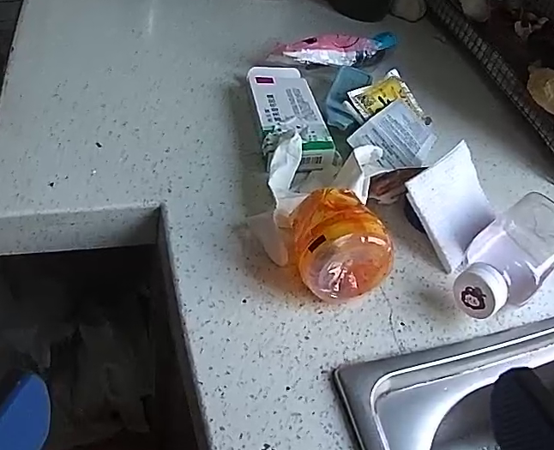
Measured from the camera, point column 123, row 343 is 740 millimetres away.
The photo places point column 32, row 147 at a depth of 389 millimetres.
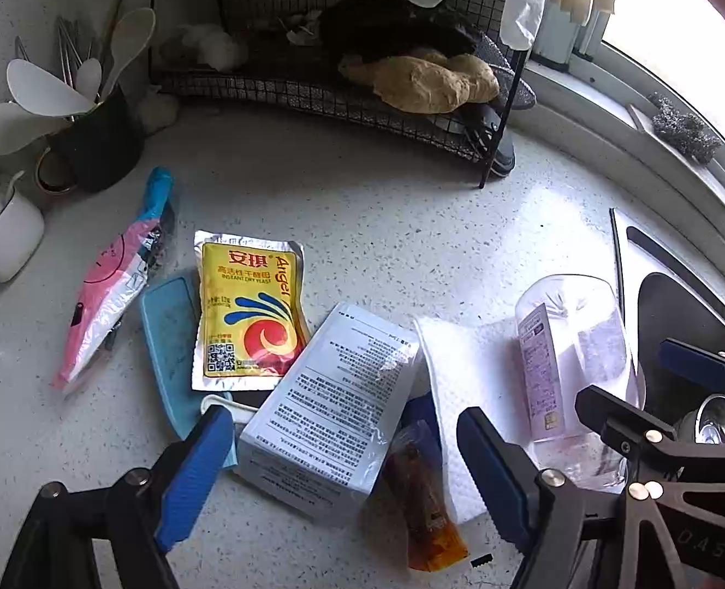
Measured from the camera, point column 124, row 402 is 154 millimetres away.
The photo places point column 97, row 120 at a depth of 192 millimetres.
